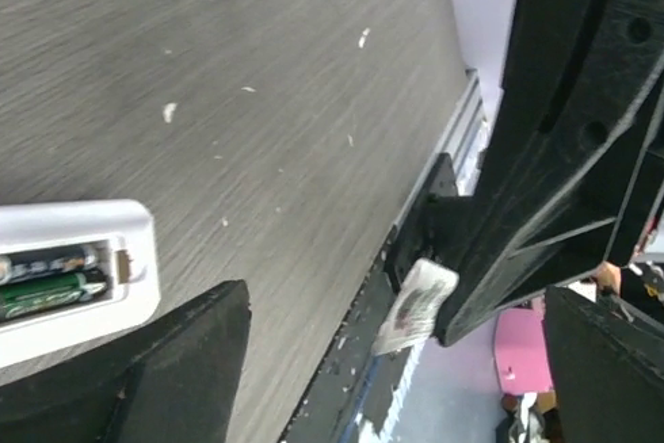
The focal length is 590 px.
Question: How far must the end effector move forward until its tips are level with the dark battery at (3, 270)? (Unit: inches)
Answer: 0.7 inches.

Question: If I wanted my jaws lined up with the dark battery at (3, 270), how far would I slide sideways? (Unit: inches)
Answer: 4.5 inches left.

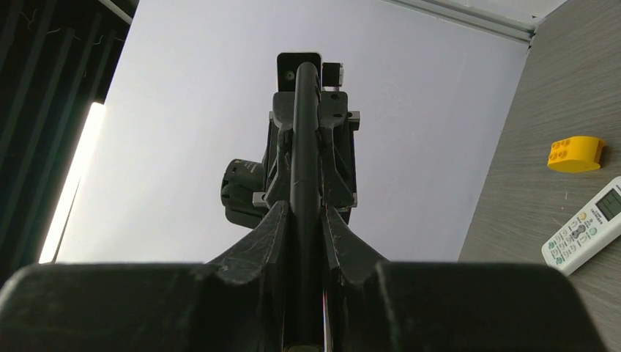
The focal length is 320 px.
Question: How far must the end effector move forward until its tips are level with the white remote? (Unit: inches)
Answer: 3.7 inches.

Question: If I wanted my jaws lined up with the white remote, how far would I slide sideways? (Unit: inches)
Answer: 12.2 inches right.

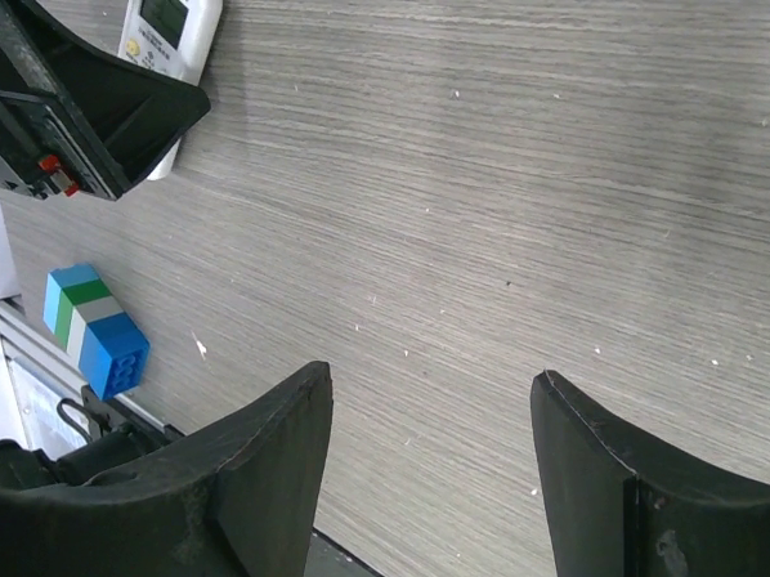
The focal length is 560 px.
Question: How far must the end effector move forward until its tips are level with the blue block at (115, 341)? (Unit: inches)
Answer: 7.1 inches.

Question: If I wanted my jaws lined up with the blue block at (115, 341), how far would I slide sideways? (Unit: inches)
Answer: 10.2 inches left.

